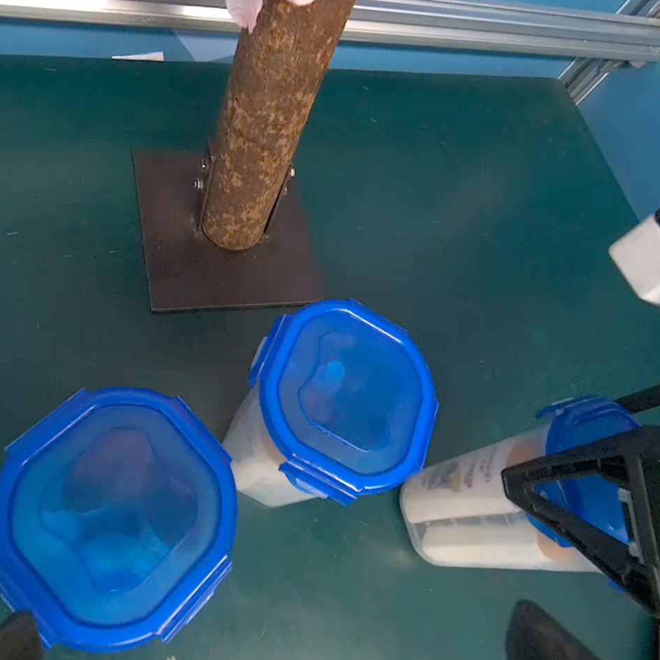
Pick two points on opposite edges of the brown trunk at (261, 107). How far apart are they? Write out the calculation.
Actual span ~ 4.8 cm
Edges: (226, 94), (305, 124)
Span in the image = sqrt((305 - 226)**2 + (124 - 94)**2) = 85 px
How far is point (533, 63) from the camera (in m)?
0.569
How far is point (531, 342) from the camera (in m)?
0.445
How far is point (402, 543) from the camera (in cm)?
34.4
